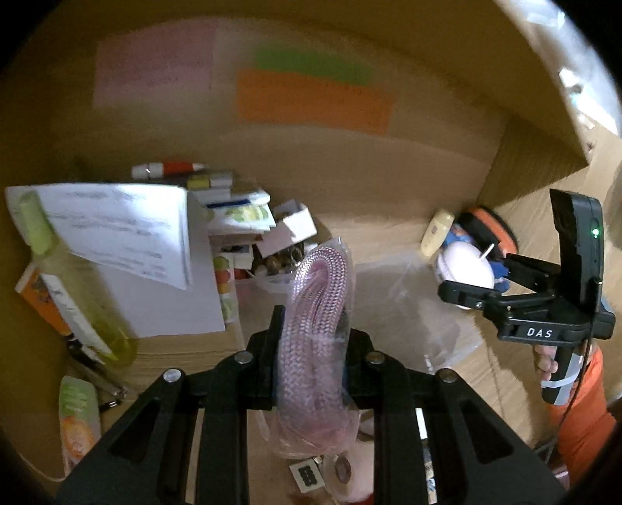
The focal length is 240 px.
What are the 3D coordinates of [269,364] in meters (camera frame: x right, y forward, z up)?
(-0.015, 0.080, -0.042)

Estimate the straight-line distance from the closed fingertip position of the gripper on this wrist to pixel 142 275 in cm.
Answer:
11.6

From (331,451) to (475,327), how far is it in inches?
15.35

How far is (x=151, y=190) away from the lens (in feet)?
0.327

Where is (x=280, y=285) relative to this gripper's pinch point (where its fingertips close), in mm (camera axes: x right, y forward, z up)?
(-35, 137, -4)

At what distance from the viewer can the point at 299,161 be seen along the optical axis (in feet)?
0.973

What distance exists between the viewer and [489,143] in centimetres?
36.0

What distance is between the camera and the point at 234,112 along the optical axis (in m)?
0.228

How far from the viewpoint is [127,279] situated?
0.587 ft

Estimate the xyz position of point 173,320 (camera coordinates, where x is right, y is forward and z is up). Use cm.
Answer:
(-15.8, 23.3, -8.0)

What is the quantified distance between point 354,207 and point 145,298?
322 mm

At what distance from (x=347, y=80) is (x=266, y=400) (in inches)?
12.40

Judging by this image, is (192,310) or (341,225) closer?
(192,310)

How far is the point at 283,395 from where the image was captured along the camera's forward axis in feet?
0.232

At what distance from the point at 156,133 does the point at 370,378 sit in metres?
0.299

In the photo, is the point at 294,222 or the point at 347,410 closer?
the point at 347,410

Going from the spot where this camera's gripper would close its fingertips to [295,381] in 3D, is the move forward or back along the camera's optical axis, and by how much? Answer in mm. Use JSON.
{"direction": "back", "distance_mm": 57}

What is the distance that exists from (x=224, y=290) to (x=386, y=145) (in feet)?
0.966

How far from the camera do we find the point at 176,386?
0.060 metres

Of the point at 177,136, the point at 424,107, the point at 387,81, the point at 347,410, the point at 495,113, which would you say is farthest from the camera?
the point at 495,113

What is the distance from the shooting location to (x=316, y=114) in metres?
0.259

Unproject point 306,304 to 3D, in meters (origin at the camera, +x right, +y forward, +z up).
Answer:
(-0.002, 0.095, -0.022)

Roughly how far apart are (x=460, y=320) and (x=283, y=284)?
31.0 cm

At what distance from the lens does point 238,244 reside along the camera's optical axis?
22.9 centimetres

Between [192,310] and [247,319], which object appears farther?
[247,319]

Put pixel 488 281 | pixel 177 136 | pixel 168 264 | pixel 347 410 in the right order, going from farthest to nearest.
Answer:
pixel 177 136, pixel 488 281, pixel 168 264, pixel 347 410

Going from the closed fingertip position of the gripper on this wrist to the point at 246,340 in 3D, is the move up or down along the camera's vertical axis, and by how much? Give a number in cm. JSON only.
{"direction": "down", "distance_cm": 7.3}
